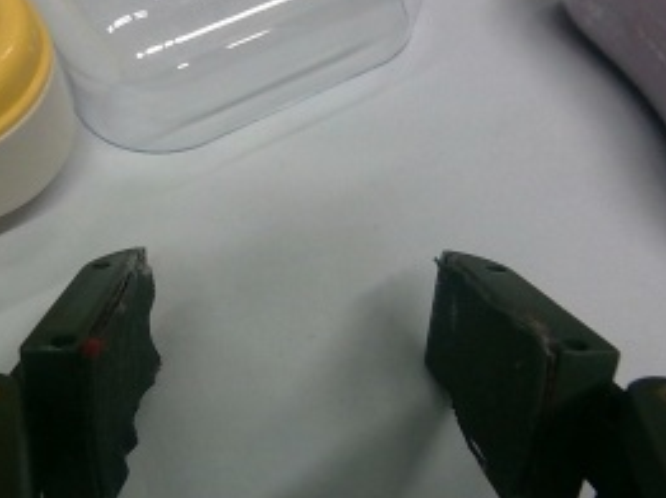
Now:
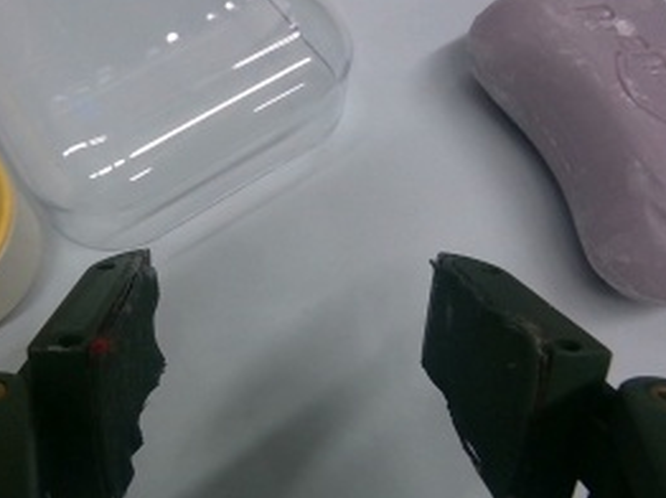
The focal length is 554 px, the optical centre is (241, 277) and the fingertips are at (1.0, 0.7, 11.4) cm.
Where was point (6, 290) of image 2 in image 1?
[30, 163]
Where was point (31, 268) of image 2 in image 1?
[61, 152]
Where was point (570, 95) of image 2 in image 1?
out of view
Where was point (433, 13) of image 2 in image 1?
out of view
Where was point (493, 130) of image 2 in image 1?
[577, 60]
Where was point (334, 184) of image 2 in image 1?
[404, 103]
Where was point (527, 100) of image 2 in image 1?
[630, 13]
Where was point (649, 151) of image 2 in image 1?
out of view
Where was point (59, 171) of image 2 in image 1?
[99, 43]
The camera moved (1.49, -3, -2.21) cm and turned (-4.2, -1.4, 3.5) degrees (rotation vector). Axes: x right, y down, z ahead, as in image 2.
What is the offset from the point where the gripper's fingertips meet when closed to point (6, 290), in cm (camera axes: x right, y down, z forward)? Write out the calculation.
In image 1: (30, 163)
Lens distortion: small
Without the rotation = (30, 163) rotated by (4.2, 1.4, -3.5) degrees = (34, 134)
Disparity in y = 134 − 290 = -156 px
Pixels from centre = 134 − 277 = -143 px
Depth = (focal length × move down − pixels from centre × move ahead) ÷ disparity = (554 × (-3) − (-143) × (-2.21)) ÷ (-156) = (-1662 − 316.03) ÷ (-156) = -1978.03 ÷ (-156) = 12.7 cm
Right of the camera = (x − centre x) × depth ÷ focal length = (6 − 241) × 12.7 ÷ 554 = -5.4 cm
Down from the camera = (y − centre y) × depth ÷ focal length = (290 − 277) × 12.7 ÷ 554 = 0.3 cm
From the fingertips = (right, down, depth) − fingertips = (-5.4, 0.3, 12.7) − (1.0, 0.7, 11.4) = (-6.4, -0.4, 1.3) cm
Between the fingers? no
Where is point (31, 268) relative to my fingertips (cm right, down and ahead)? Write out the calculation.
In image 1: (61, 152)
Lens distortion: small
Without the rotation = (61, 152) rotated by (4.2, 1.4, -3.5) degrees = (64, 121)
Disparity in y = 121 − 268 = -147 px
Pixels from centre = 121 − 277 = -156 px
Depth = (focal length × move down − pixels from centre × move ahead) ÷ disparity = (554 × (-3) − (-156) × (-2.21)) ÷ (-147) = (-1662 − 344.76) ÷ (-147) = -2006.76 ÷ (-147) = 13.7 cm
Right of the camera = (x − centre x) × depth ÷ focal length = (31 − 241) × 13.7 ÷ 554 = -5.2 cm
Down from the camera = (y − centre y) × depth ÷ focal length = (268 − 277) × 13.7 ÷ 554 = -0.2 cm
From the fingertips = (right, down, depth) − fingertips = (-5.2, -0.2, 13.7) − (1.0, 0.7, 11.4) = (-6.2, -0.9, 2.3) cm
Between the fingers? no
